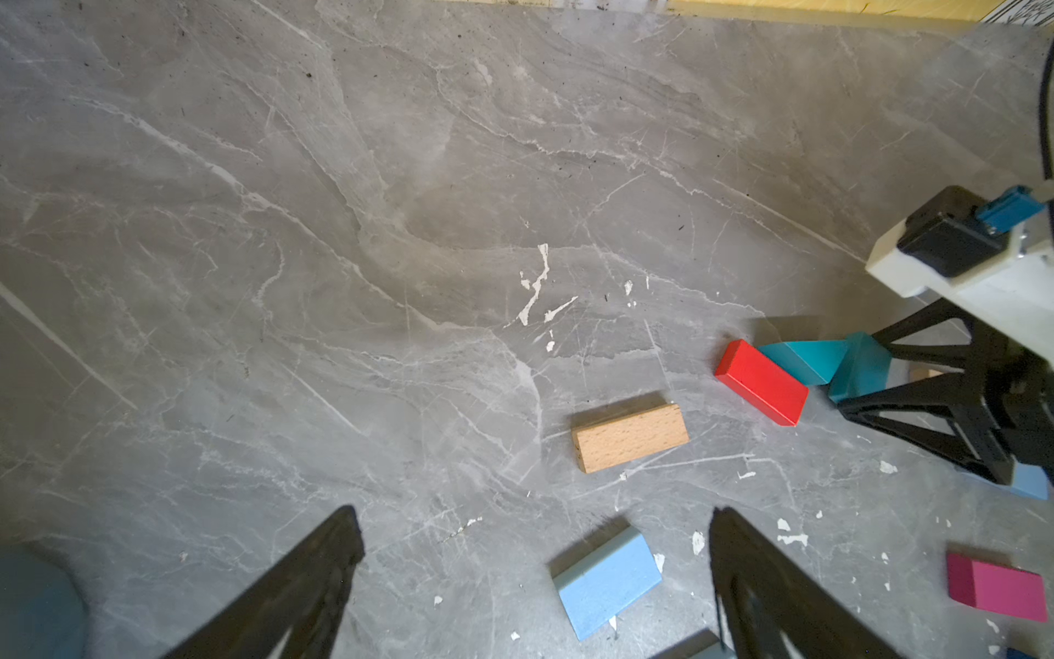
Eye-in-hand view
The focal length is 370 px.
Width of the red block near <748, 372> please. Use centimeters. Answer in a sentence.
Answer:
Measured across, the red block near <748, 372> comes to 3.3 centimeters.
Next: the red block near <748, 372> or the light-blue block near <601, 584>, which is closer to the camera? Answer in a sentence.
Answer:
The nearer to the camera, of the red block near <748, 372> and the light-blue block near <601, 584>, is the light-blue block.
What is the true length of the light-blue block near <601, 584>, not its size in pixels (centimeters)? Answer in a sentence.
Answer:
The longest side of the light-blue block near <601, 584> is approximately 5.9 centimeters.
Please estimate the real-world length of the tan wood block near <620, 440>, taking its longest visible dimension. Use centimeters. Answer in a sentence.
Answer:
In real life, the tan wood block near <620, 440> is about 7.6 centimeters long.
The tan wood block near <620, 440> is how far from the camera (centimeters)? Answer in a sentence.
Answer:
In this image, the depth of the tan wood block near <620, 440> is roughly 23.7 centimeters.
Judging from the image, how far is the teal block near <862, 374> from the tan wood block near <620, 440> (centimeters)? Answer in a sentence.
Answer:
A string stretched from the teal block near <862, 374> to the tan wood block near <620, 440> would measure 17.6 centimeters.
